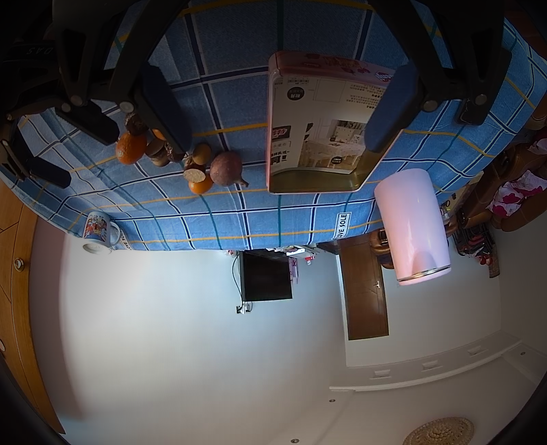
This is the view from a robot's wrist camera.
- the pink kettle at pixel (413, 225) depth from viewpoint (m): 0.33
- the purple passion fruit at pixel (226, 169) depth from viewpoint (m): 0.26
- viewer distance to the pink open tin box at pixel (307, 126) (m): 0.25
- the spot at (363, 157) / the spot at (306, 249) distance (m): 2.06
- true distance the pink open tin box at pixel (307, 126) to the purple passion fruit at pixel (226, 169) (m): 0.12
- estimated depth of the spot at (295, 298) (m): 2.59
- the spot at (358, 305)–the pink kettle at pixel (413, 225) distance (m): 4.36
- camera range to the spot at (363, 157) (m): 0.30
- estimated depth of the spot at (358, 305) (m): 3.92
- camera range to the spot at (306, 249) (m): 2.28
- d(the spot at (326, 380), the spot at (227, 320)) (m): 2.54
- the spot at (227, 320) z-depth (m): 1.57
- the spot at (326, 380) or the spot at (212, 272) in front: spot at (212, 272)
